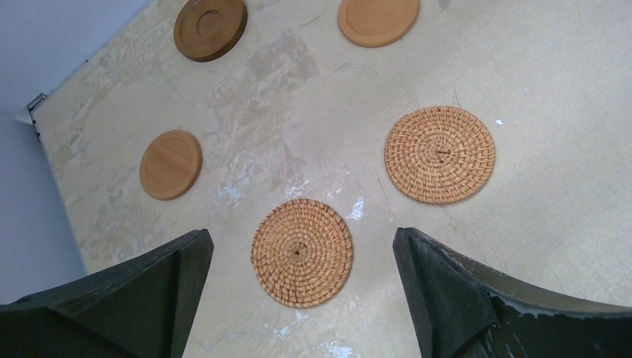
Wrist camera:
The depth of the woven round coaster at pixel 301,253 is 322 millimeters.
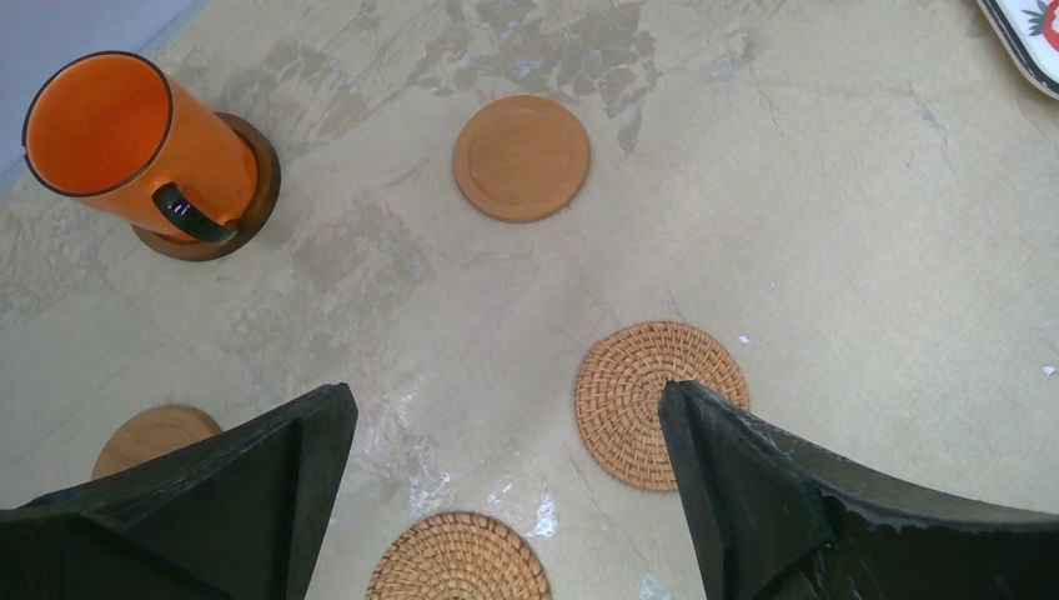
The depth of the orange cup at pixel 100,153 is 324 millimeters.
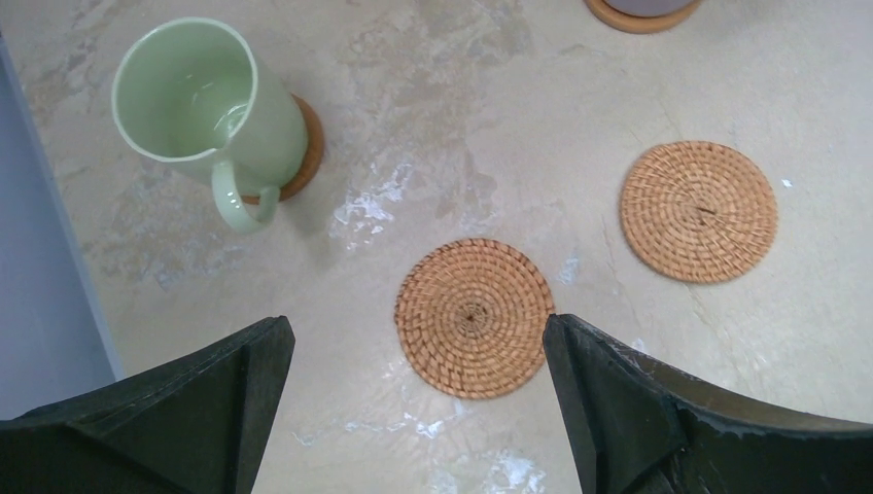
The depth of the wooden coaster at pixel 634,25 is 314 millimeters.
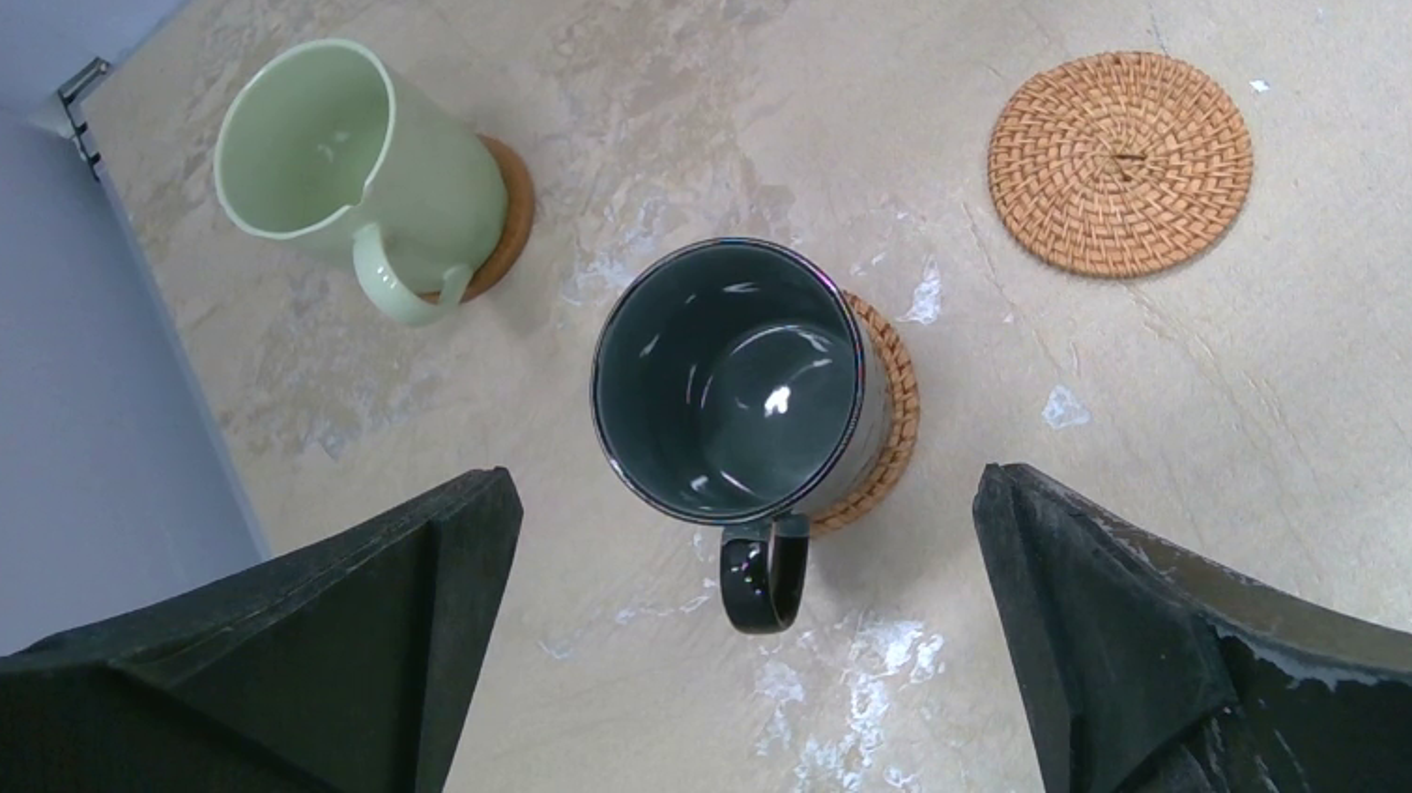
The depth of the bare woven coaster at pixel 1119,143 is 321 millimeters.
